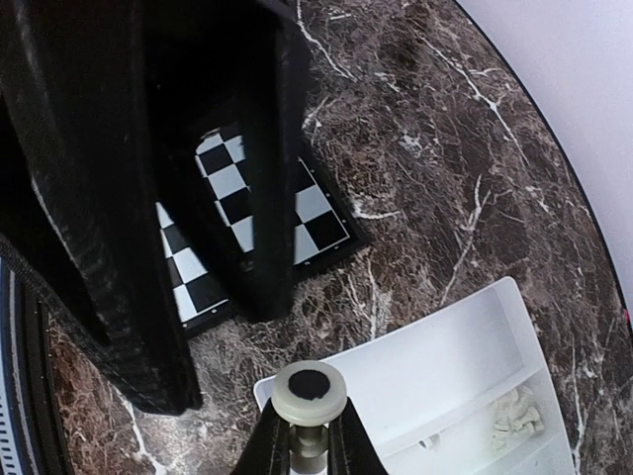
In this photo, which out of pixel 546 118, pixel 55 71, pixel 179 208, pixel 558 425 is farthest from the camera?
pixel 546 118

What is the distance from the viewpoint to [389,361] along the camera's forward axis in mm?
297

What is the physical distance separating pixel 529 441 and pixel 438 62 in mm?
507

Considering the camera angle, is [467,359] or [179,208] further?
[467,359]

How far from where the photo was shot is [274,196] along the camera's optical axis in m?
0.08

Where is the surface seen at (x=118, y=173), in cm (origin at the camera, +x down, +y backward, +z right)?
(-0.8, -3.7, -2.3)

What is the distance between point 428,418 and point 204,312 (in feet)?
0.77

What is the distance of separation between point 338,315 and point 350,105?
0.831 feet

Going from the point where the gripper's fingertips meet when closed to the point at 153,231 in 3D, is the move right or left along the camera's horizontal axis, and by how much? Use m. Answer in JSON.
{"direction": "left", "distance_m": 0.021}

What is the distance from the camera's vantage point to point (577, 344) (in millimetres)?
301

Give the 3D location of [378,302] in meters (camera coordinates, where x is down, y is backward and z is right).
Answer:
(0.062, -0.319, 0.068)

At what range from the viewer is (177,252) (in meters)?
0.31

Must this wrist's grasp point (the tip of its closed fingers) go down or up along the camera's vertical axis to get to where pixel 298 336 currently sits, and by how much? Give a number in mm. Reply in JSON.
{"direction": "down", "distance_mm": 40}

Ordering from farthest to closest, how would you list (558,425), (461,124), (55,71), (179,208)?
(461,124) → (558,425) → (179,208) → (55,71)

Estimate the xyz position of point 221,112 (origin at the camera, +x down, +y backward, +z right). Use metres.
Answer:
(-0.035, -0.088, -0.024)

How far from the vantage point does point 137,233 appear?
4.1cm

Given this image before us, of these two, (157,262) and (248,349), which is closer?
(157,262)

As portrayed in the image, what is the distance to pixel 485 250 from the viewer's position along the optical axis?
1.109 ft

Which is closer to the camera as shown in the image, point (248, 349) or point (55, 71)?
point (55, 71)

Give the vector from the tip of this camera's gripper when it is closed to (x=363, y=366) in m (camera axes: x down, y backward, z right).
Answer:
(0.067, -0.202, 0.051)

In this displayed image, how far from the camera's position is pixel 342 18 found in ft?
1.52

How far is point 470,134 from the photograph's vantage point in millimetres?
390

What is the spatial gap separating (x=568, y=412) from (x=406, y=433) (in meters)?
0.21

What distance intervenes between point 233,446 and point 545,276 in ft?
1.25

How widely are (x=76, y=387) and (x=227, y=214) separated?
0.25 meters

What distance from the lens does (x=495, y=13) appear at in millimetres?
452

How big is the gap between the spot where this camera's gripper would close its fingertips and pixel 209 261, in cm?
5.3
